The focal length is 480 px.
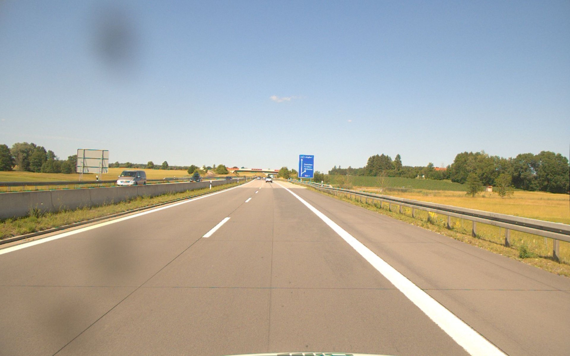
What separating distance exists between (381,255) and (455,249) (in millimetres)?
1926

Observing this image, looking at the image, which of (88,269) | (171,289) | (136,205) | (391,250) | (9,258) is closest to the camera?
(171,289)

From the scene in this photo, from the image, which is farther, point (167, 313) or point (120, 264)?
point (120, 264)

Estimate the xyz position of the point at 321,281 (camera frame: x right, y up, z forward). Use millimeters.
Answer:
(471, -1505, 7113)

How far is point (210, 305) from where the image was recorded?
5.78 meters

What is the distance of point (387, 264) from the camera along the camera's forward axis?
8.53 meters

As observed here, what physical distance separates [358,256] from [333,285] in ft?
8.84

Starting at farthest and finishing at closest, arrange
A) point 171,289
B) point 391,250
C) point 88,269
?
point 391,250 > point 88,269 > point 171,289

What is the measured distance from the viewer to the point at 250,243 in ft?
36.8

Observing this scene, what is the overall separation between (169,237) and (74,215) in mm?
6362

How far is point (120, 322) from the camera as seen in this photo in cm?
501

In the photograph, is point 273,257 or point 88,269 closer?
point 88,269

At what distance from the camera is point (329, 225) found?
1536cm

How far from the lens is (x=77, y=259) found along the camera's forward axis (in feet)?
28.8

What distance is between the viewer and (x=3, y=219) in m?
13.1

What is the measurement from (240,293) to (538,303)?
3792mm

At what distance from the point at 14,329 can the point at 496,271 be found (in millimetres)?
7060

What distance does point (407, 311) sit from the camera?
6.26 metres

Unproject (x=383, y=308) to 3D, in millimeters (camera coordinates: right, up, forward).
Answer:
(1103, -1505, 5656)

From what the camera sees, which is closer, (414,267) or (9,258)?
(414,267)

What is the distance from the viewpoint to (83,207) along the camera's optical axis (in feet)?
61.4

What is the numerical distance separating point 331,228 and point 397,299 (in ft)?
28.1

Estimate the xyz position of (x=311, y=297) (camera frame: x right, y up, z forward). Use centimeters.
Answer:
(28, -150, 615)
